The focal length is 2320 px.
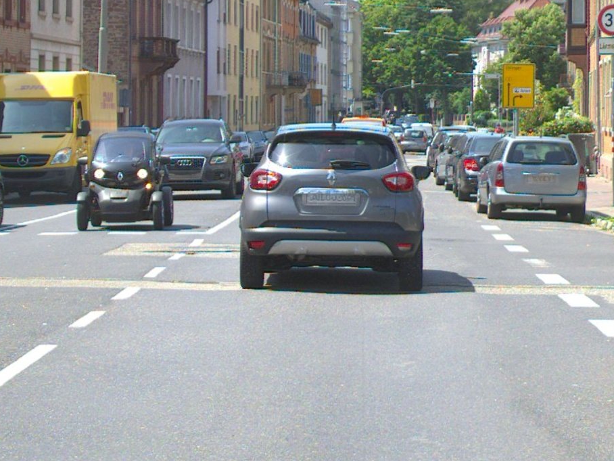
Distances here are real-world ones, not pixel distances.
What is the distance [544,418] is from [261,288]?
31.0 ft

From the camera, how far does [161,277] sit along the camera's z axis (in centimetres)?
2272

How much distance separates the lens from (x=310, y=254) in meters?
21.4

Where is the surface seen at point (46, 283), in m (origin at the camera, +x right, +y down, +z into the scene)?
(-2.40, 0.48, 21.48)

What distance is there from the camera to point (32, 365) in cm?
1433

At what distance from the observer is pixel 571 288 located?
22067mm

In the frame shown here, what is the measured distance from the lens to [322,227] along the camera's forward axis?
21098mm

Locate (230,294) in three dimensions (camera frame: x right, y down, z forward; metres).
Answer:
(-0.67, 0.56, 20.30)

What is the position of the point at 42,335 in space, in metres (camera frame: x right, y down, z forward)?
(-1.87, 0.73, 16.46)

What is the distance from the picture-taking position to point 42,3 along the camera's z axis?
246 ft

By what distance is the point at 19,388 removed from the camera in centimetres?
1297

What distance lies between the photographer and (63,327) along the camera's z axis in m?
17.0

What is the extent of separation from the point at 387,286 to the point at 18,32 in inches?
1986

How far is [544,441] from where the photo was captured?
435 inches
